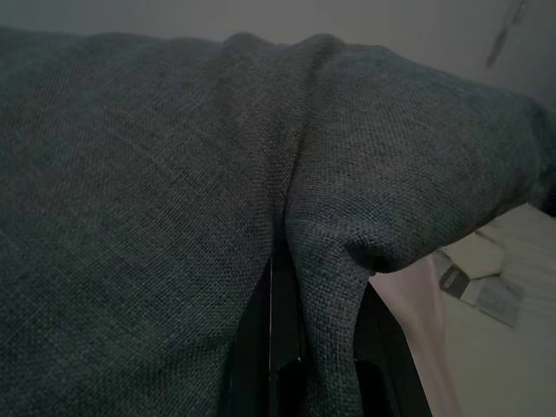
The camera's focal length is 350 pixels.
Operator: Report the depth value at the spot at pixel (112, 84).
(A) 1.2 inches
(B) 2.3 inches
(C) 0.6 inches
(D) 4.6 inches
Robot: (D) 4.6 inches
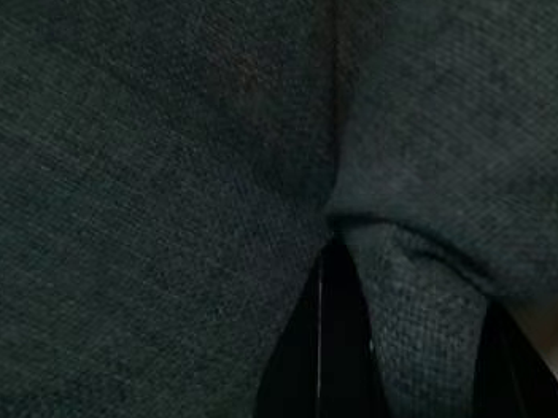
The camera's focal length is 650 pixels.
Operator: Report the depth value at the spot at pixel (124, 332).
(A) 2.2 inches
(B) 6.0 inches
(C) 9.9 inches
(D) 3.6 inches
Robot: (D) 3.6 inches
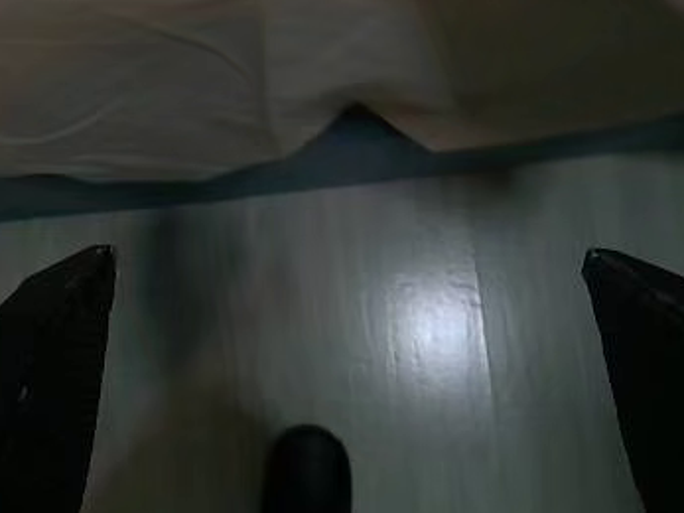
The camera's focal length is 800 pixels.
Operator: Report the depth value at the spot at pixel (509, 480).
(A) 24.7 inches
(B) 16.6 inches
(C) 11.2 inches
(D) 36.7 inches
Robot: (A) 24.7 inches
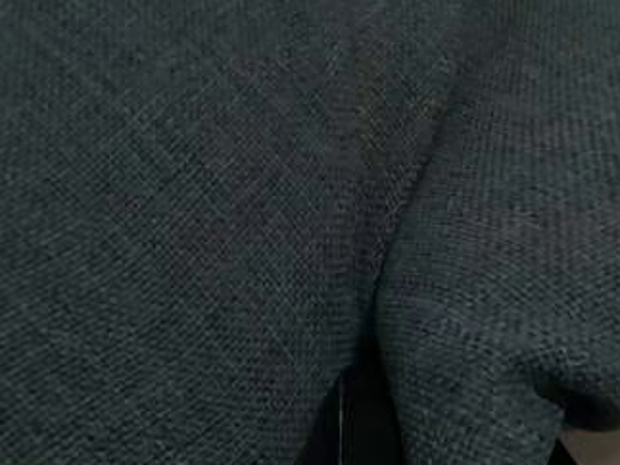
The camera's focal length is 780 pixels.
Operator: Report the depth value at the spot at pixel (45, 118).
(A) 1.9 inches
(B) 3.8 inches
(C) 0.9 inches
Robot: (B) 3.8 inches
